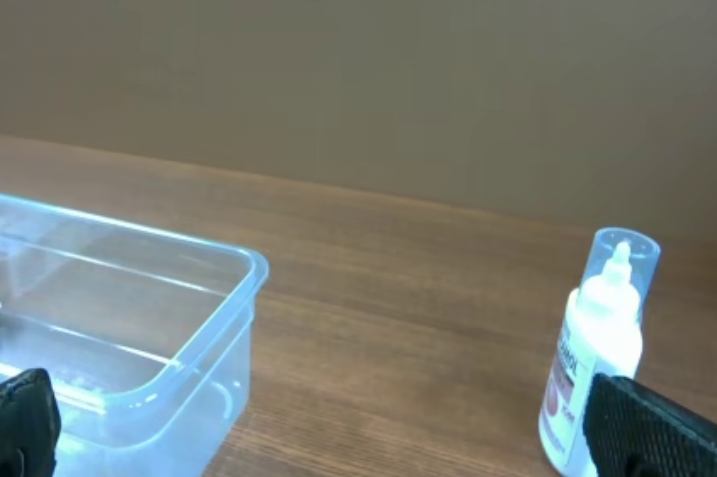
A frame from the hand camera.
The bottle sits 0.217 m from the gripper's fingertips.
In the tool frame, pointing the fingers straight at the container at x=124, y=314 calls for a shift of 0.144 m to the left and 0.155 m down.
